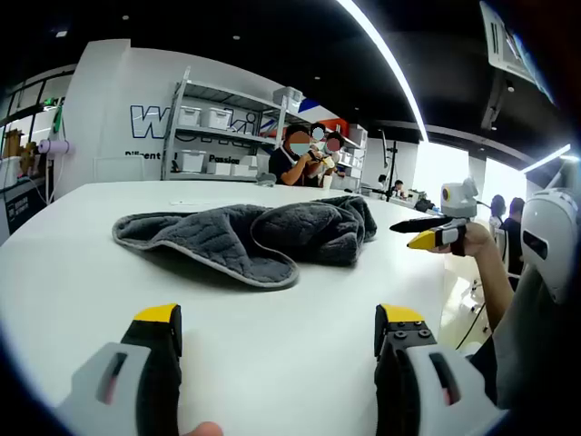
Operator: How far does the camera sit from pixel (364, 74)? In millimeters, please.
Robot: 2828mm
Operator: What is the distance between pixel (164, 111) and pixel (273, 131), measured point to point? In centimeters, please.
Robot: 214.2cm
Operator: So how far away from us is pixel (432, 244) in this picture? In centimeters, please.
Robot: 23.8cm
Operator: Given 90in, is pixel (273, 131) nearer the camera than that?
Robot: no
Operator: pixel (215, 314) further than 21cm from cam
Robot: no
